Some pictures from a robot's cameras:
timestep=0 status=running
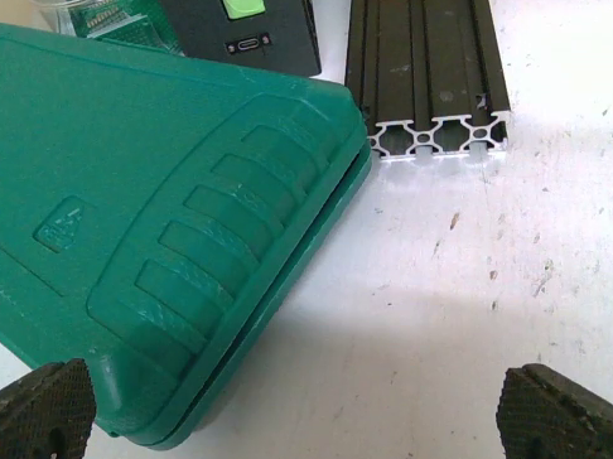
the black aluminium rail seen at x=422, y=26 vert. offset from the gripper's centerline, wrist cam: Up 2.2 in
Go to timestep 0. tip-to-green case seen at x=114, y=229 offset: Left 2.1 in, up 0.3 in, forward 2.1 in
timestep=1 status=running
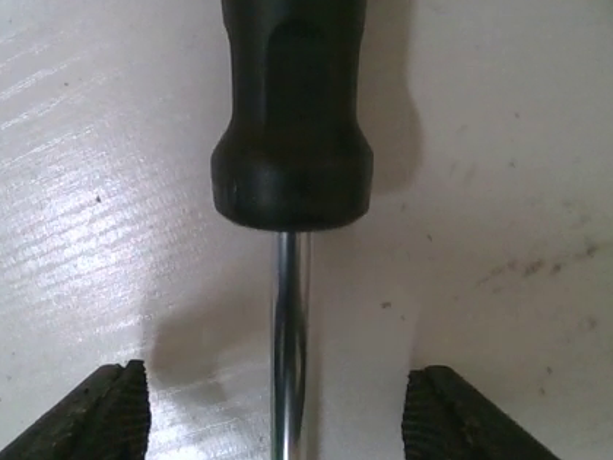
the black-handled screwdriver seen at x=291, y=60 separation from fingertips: 2.2 in
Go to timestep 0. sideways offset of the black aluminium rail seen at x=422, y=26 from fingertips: Right 2.0 in
